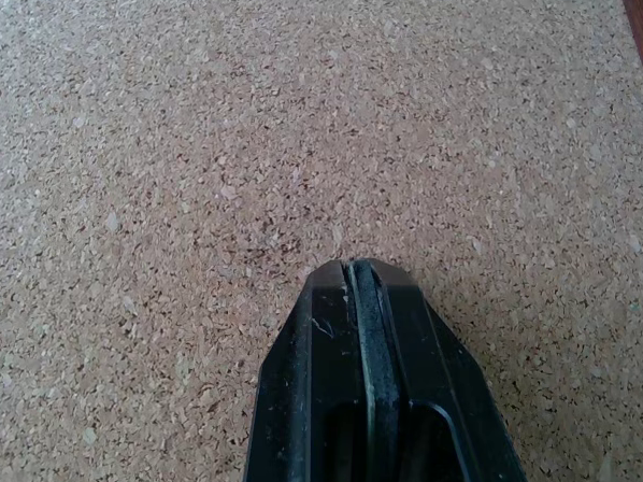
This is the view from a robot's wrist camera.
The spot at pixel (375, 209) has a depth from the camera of 11 centimetres.
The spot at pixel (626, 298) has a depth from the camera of 10 centimetres.
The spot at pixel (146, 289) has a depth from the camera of 11 centimetres.
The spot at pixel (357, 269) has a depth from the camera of 9 centimetres.
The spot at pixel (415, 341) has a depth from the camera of 7 centimetres.
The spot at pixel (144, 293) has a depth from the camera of 11 centimetres.
